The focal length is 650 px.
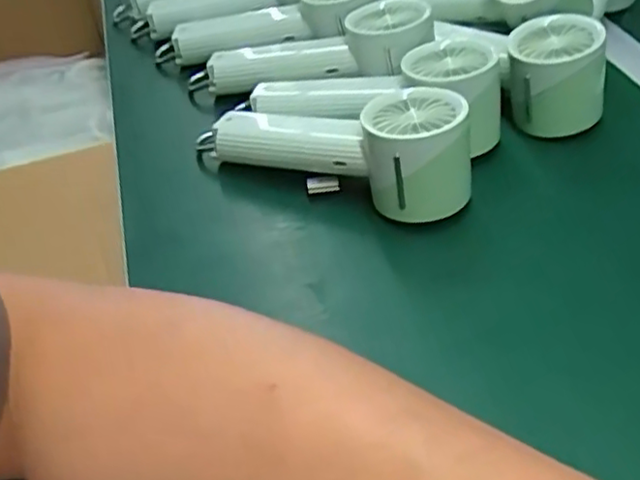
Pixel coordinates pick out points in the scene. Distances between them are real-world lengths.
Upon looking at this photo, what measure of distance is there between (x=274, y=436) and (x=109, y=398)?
7.1 cm

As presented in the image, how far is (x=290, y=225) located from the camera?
41.2 centimetres

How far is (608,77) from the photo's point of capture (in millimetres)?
420

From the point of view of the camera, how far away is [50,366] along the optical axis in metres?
0.265

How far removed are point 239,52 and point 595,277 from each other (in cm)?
31.1

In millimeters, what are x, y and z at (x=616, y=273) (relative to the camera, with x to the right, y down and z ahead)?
(199, 22, 423)

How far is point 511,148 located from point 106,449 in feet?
1.036

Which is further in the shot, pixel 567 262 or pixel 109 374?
pixel 567 262

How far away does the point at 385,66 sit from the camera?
0.452m

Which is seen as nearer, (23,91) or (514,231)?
(514,231)

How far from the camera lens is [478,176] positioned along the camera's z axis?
1.350 feet

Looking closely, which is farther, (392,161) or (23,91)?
(23,91)

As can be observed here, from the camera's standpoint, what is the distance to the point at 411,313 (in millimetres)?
403

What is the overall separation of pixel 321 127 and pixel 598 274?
0.685 feet

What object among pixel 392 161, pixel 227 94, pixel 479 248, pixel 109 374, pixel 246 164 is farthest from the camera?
pixel 227 94

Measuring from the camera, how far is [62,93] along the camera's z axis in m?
0.817

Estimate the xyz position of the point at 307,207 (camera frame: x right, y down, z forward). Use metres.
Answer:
(-0.008, -0.021, 0.419)

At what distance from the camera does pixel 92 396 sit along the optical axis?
10.13 inches

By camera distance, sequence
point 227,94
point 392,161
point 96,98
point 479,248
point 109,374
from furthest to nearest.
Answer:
1. point 96,98
2. point 227,94
3. point 479,248
4. point 392,161
5. point 109,374

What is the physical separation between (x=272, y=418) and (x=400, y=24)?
0.314 meters

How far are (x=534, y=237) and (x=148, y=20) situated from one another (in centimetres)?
38.2

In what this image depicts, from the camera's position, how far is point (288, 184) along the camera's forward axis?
0.430 meters

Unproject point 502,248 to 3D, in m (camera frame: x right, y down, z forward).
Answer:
(0.118, 0.005, 0.412)
